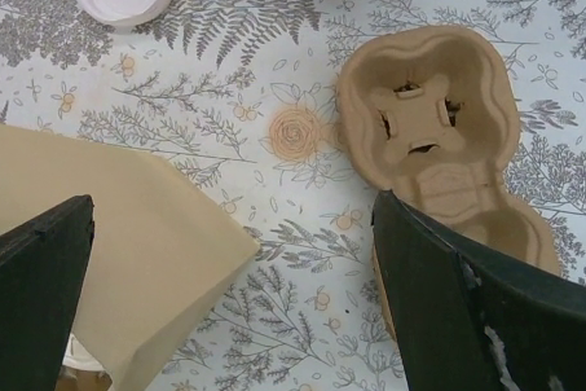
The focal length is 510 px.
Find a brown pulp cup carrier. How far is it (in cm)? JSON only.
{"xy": [424, 95], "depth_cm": 36.1}
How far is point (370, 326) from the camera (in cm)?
37.8
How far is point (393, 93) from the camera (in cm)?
36.3
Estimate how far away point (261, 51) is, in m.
0.413
